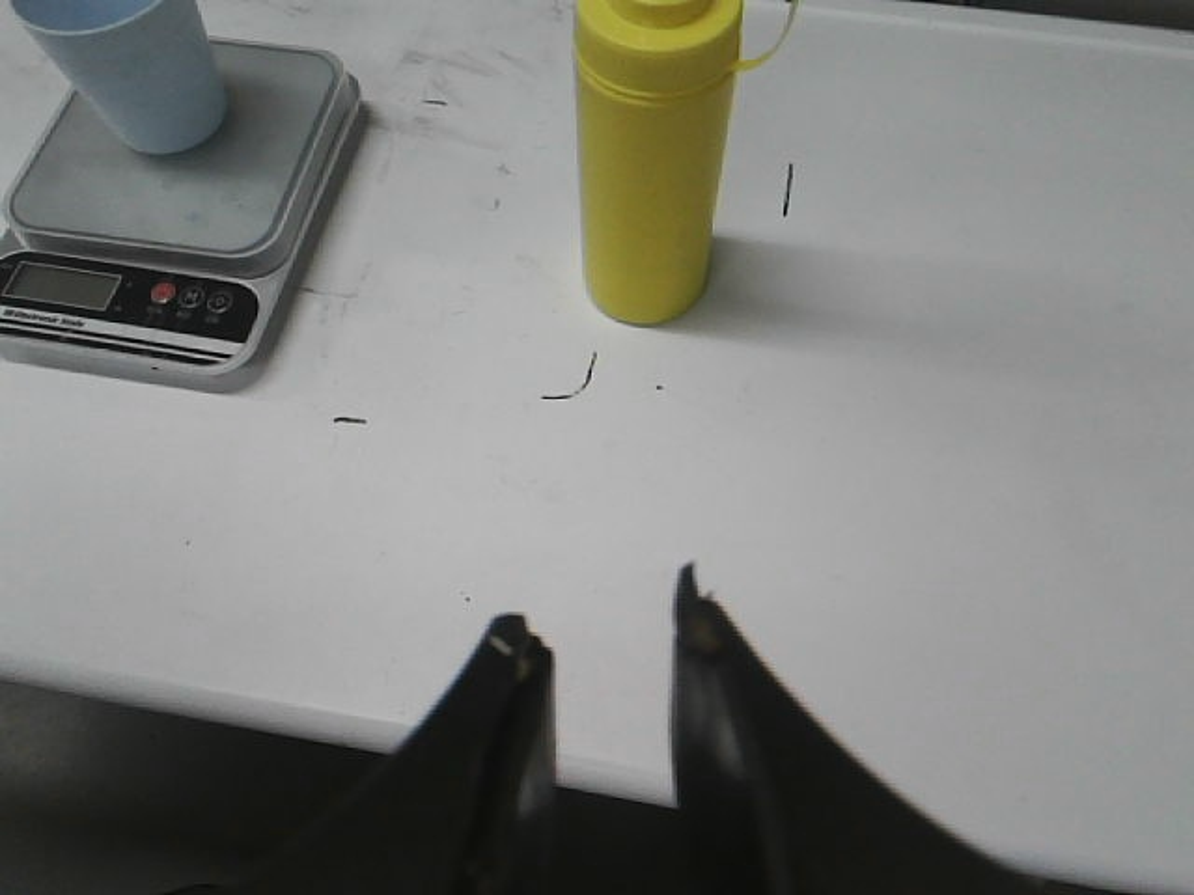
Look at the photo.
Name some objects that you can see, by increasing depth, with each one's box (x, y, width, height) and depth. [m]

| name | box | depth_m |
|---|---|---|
| yellow bottle | [575, 0, 168, 324] | 0.321 |
| light blue cup | [11, 0, 217, 155] | 0.413 |
| silver digital scale | [0, 41, 364, 349] | 0.454 |

